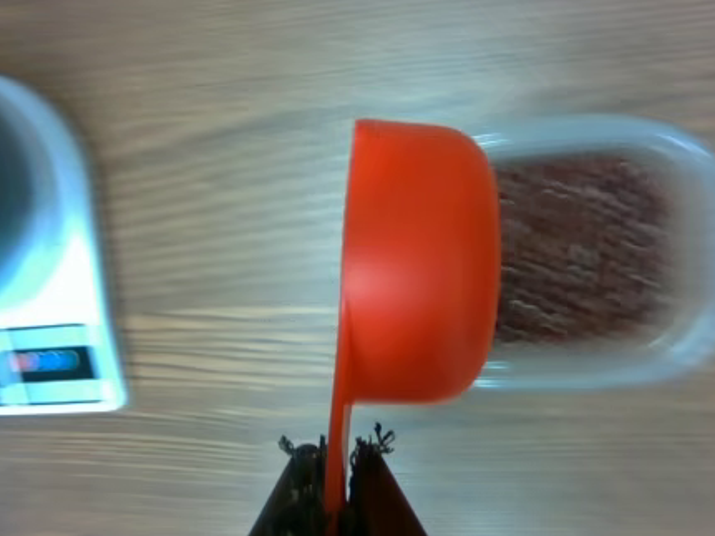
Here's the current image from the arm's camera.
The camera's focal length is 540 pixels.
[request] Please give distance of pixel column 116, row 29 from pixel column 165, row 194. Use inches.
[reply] Close to 4.1 inches.
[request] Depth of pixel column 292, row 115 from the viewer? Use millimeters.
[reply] It's roughly 321 millimeters from the lens.
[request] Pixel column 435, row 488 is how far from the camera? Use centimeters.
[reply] Close to 33.7 centimeters.
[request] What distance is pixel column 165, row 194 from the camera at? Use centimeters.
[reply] Looks like 33.9 centimeters.
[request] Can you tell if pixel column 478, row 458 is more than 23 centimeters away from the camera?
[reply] Yes.
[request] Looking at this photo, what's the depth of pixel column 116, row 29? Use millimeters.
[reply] 330 millimeters from the camera.
